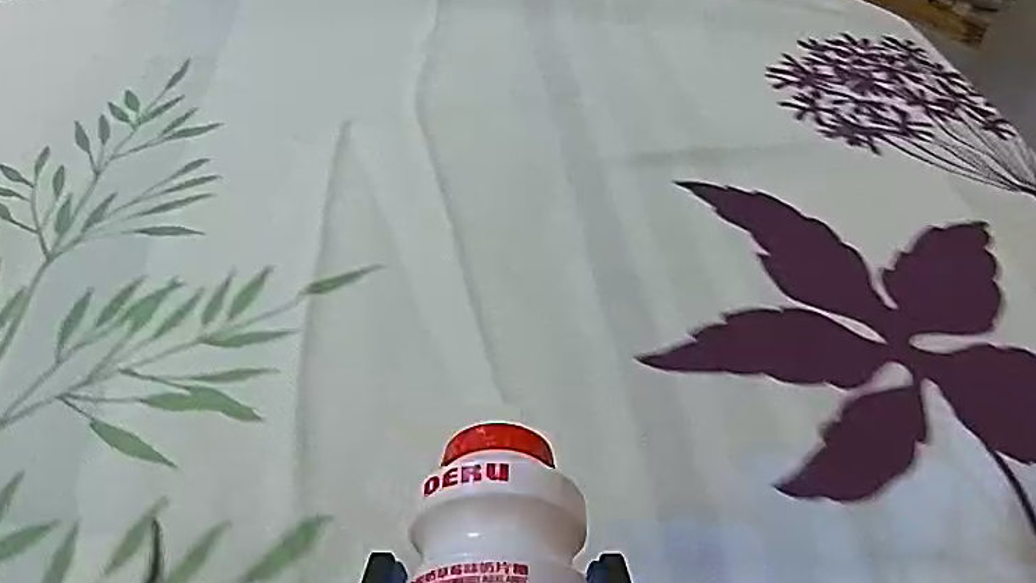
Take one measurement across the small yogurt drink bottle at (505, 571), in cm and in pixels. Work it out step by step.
Actual span: about 2.1 cm
Opposite edges: (413, 571), (579, 571)
Span in the image = 579 - 413 = 166 px
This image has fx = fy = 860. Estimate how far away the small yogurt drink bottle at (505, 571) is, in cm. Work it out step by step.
Distance from the camera = focal length * actual span / span in the image = 860 * 2.1 / 166 = 10.9 cm
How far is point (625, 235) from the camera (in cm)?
23.2
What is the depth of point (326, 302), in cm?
20.9
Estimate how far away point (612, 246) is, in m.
0.229
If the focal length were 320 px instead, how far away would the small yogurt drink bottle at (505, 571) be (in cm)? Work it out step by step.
Distance from the camera = focal length * actual span / span in the image = 320 * 2.1 / 166 = 4.0 cm
